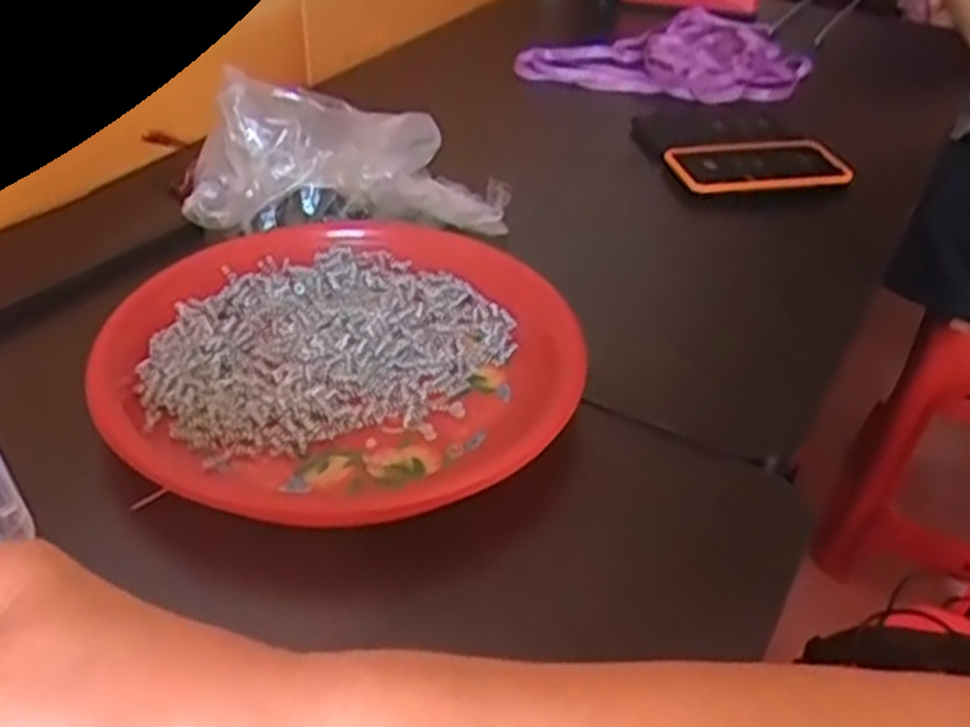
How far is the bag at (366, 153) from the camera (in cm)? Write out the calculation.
Opposite edges: (198, 154), (506, 227)
Actual span ≈ 19.9 cm
Apparent span = √((506 - 198)² + (227 - 154)²) = 317 px
Focal length ≈ 950 px
Depth = focal length · actual span / apparent span = 950 · 19.9 / 317 = 59.6 cm
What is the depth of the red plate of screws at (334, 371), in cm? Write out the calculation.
Opposite edges: (85, 371), (587, 371)
Actual span ≈ 26.0 cm
Apparent span = 587 - 85 = 502 px
Depth = focal length · actual span / apparent span = 950 · 26.0 / 502 = 49.2 cm
